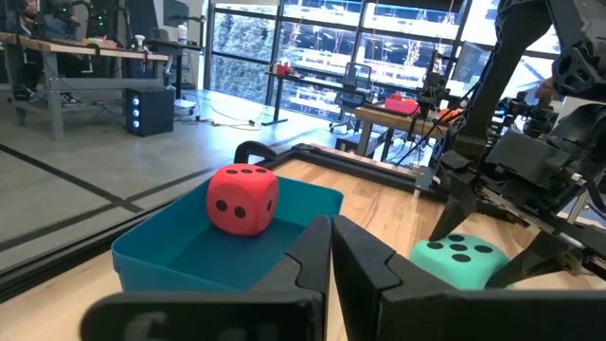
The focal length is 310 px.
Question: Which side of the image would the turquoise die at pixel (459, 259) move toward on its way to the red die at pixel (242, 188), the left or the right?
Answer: Left.

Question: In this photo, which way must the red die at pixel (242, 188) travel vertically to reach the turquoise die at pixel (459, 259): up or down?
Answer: Down.

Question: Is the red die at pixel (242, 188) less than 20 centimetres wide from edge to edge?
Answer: Yes.

